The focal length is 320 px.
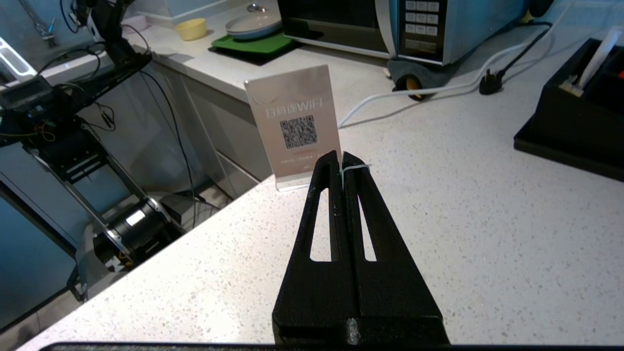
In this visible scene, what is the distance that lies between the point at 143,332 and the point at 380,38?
0.597 metres

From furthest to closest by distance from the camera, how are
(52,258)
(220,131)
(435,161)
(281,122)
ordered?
1. (52,258)
2. (220,131)
3. (435,161)
4. (281,122)

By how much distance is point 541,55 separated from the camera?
58.1 cm

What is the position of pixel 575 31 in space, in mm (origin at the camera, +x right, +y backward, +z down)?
(520, -622, -289)

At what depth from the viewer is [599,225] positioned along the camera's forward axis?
1.036ft

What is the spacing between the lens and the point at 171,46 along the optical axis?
3.499 ft

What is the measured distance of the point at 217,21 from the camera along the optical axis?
1.175 metres

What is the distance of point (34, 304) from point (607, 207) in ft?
6.336

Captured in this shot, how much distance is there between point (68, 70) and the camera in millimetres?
1094

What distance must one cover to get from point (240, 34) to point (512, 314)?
87.7cm

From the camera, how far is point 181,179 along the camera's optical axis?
1645mm

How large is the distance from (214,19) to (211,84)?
53.6cm

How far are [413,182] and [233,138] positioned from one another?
0.761 meters

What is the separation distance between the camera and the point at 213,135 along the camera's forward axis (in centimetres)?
119.5

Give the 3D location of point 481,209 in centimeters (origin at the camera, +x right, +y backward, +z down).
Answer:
(19.0, -35.3, 3.4)

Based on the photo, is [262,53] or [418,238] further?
[262,53]

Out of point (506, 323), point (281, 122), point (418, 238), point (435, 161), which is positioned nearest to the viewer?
point (506, 323)

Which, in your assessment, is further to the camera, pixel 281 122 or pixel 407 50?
pixel 407 50

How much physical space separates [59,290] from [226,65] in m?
1.356

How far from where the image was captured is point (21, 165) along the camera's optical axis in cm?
116.5

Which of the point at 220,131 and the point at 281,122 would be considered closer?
the point at 281,122

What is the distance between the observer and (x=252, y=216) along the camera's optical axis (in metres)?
0.399

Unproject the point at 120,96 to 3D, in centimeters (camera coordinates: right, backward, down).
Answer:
(-77.3, -127.2, -33.1)
